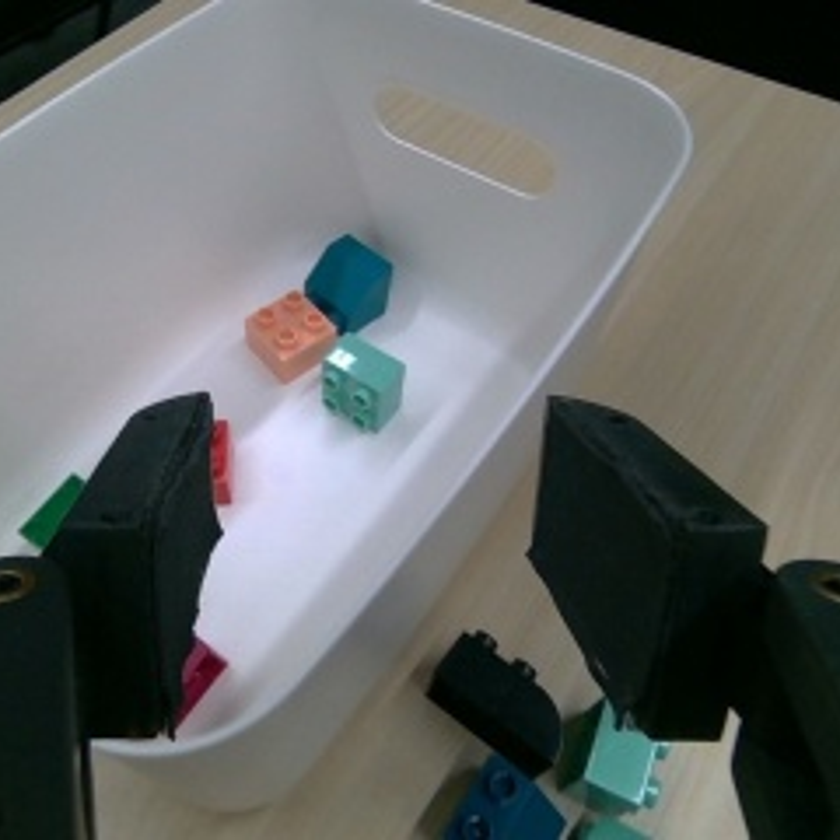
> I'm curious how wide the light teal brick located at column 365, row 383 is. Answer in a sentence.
It's about 3.6 cm across.
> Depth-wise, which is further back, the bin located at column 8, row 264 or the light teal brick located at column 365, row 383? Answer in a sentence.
My answer is the light teal brick.
